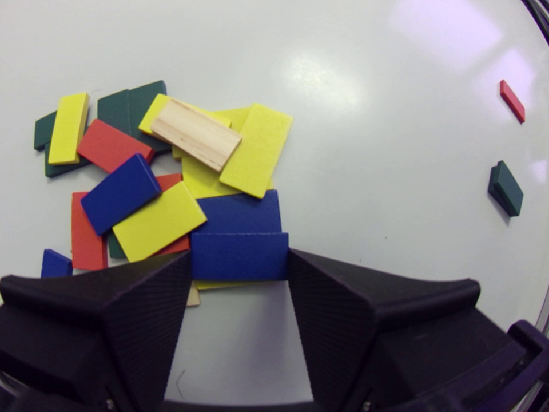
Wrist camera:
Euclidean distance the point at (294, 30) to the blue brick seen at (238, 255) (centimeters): 14.1
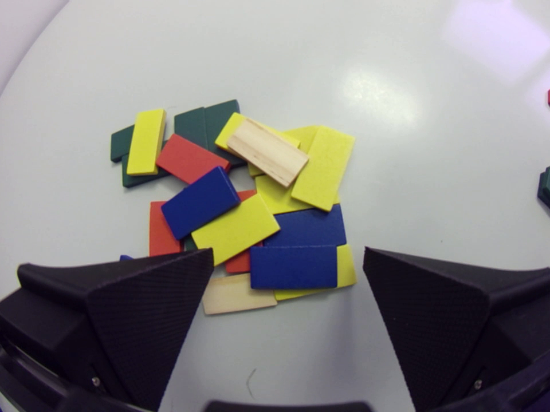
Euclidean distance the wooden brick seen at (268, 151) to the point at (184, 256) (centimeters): 6.6
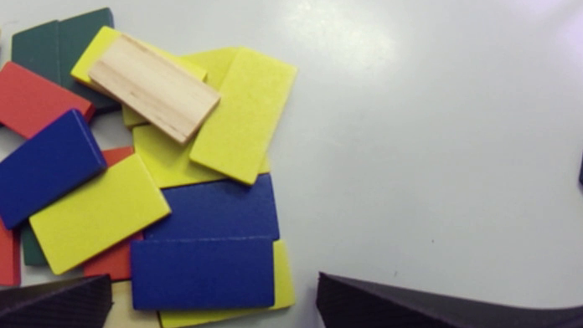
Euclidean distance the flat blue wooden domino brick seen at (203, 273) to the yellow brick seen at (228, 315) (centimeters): 1.7
